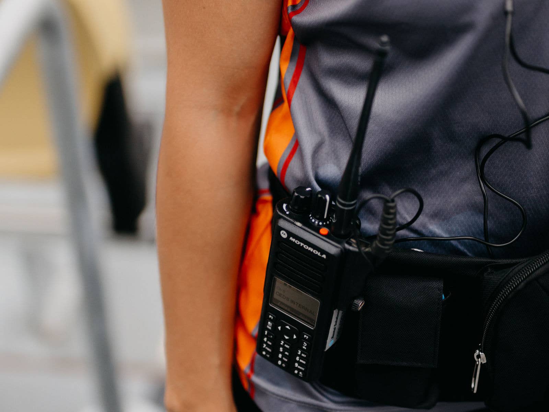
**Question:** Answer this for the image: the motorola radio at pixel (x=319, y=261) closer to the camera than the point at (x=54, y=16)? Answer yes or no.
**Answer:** yes

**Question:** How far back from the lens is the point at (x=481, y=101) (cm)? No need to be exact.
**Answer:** 68 centimeters

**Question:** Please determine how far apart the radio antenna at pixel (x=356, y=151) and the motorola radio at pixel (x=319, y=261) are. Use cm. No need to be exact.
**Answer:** 10 centimeters

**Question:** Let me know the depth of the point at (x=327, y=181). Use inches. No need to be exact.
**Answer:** 29 inches

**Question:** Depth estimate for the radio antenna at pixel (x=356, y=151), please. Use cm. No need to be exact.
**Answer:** 64 centimeters

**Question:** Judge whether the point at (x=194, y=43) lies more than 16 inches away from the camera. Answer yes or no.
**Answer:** yes

